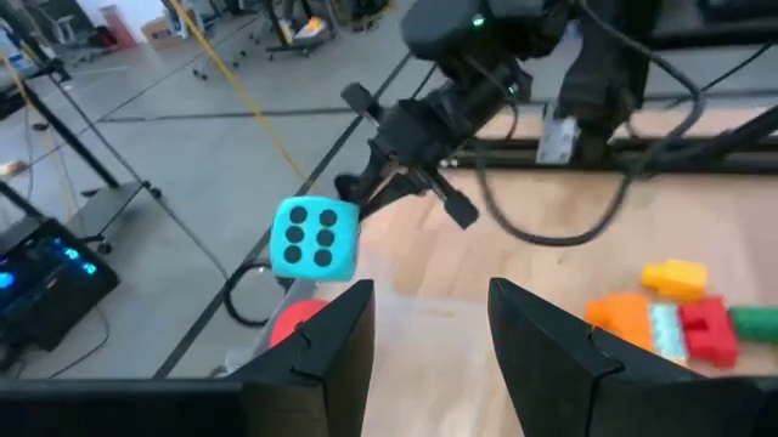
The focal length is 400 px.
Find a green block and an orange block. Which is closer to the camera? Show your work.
Green block: at (755, 321), depth ≈ 37.6 cm
Orange block: at (616, 313), depth ≈ 41.6 cm
Compare the depths: 37.6 < 41.6
Closer to the camera: green block
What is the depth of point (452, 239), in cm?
59.9
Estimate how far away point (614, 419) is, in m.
0.054
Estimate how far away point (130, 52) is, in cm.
594.4
